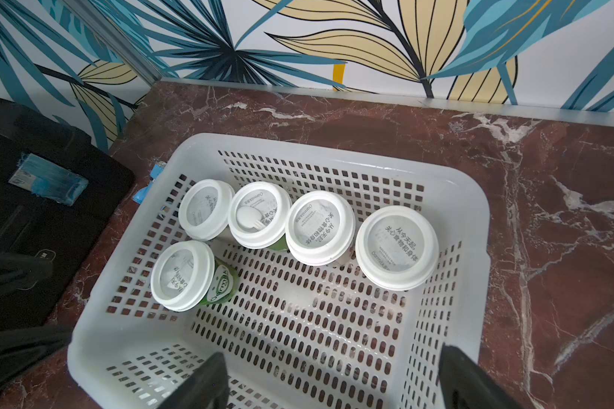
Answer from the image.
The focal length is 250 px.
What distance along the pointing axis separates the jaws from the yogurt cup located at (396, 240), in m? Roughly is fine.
0.13 m

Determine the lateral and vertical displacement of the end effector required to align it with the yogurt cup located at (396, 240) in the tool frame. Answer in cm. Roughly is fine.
right by 6 cm, then down by 3 cm

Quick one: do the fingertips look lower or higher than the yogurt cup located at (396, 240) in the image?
lower

